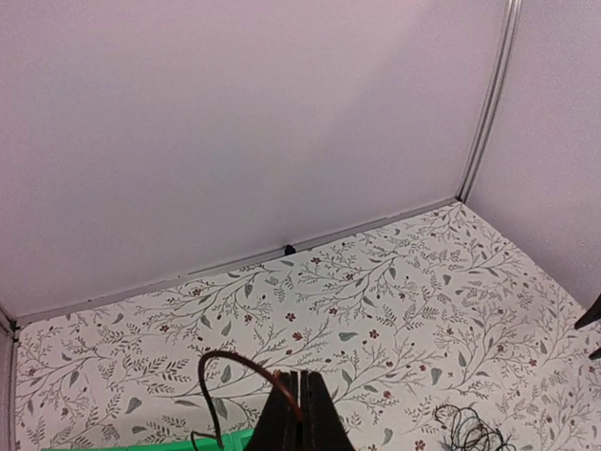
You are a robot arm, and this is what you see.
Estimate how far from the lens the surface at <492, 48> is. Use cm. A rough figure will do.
62
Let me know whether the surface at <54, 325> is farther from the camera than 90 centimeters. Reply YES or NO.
NO
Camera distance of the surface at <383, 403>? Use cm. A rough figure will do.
41
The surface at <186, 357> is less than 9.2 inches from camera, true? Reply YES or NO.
NO
